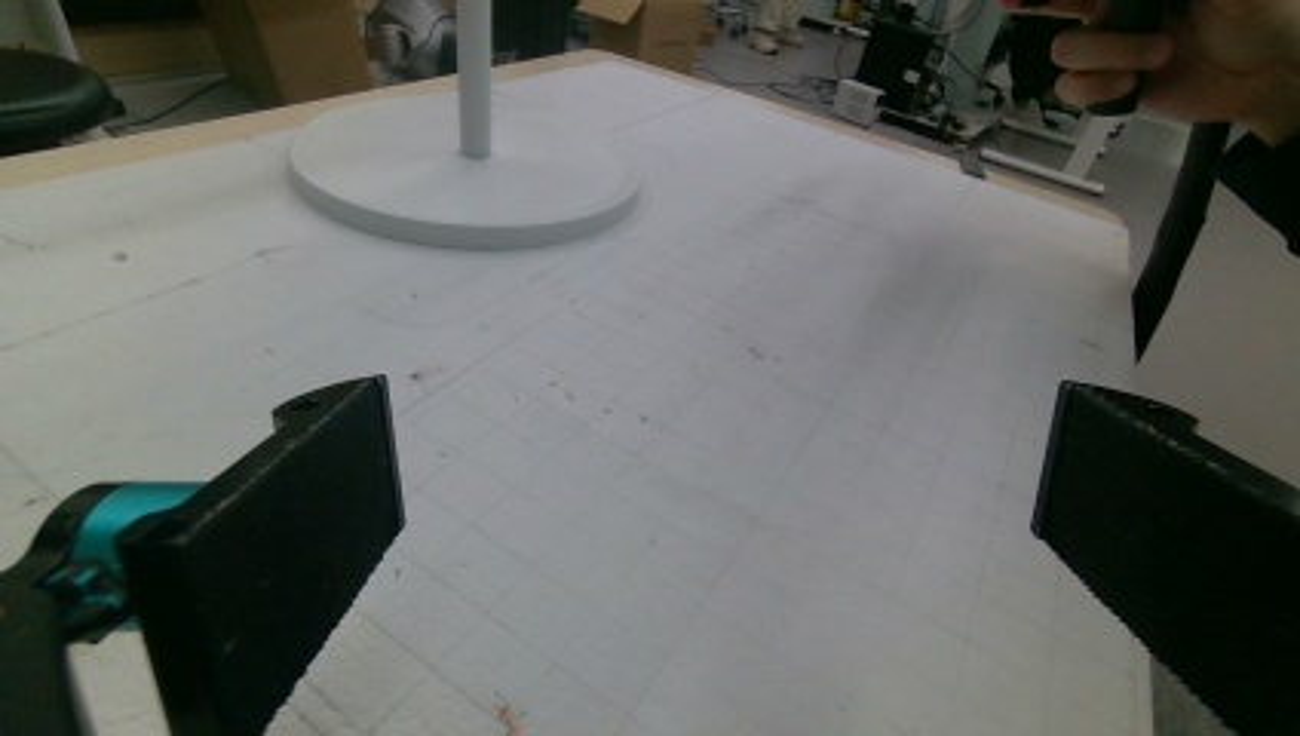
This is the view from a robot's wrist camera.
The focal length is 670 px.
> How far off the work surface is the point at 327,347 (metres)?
0.000 meters
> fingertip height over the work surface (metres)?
0.097 meters
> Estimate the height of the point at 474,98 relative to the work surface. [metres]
0.046 meters
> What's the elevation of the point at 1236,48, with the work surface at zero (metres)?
0.142 meters
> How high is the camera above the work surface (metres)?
0.170 meters
